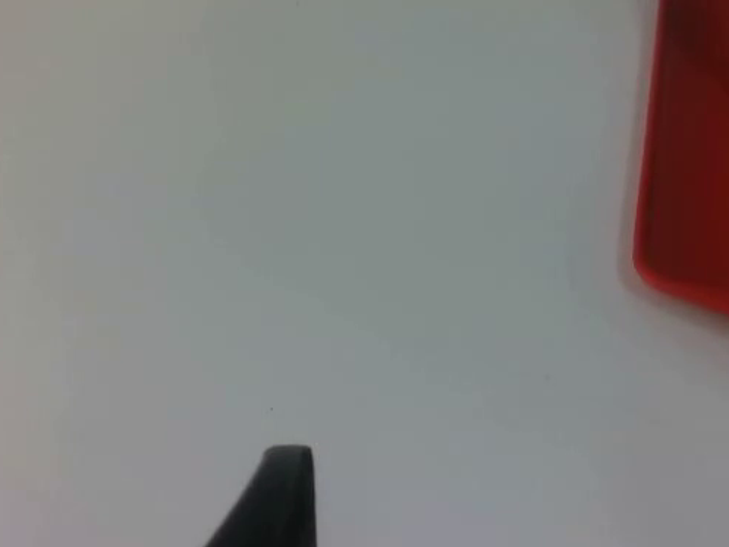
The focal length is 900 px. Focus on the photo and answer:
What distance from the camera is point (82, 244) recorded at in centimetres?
52.4

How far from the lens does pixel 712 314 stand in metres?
0.480

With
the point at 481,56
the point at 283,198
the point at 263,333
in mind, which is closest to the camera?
the point at 263,333

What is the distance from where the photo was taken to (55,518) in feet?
1.370

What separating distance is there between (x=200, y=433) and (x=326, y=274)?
0.378 ft

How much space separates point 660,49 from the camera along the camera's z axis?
1.948 feet

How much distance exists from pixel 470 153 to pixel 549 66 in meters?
0.100

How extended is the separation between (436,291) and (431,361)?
46 mm

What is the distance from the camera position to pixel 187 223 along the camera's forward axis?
20.92 inches

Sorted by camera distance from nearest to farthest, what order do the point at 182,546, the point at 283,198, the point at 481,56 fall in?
the point at 182,546
the point at 283,198
the point at 481,56

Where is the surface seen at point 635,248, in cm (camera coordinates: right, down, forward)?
(14.6, -1.4, 49.2)

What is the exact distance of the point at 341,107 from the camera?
592mm

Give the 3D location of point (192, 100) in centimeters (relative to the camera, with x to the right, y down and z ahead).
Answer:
(-11.5, -11.6, 60.1)

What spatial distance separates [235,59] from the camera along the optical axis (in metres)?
0.628

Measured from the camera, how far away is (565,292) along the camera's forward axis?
491 millimetres

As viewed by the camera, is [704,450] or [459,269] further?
[459,269]

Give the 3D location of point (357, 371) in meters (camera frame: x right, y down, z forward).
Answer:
(-0.004, 0.051, 0.463)

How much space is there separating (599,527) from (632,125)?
0.270 m

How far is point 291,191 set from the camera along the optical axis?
54.5 cm

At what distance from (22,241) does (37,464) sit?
0.150m

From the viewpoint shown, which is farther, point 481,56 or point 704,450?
point 481,56

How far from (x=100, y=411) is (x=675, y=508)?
27.8 centimetres

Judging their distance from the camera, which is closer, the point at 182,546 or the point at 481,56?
the point at 182,546
